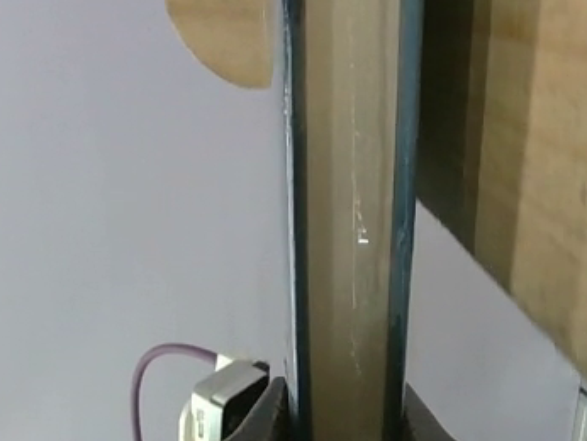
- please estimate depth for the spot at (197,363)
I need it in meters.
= 0.730
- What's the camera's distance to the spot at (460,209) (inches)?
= 4.3
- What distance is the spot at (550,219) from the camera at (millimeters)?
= 81
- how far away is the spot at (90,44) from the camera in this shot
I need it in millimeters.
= 633
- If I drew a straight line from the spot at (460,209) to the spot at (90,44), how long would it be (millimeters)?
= 584
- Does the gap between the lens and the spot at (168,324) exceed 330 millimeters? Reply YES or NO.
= YES.
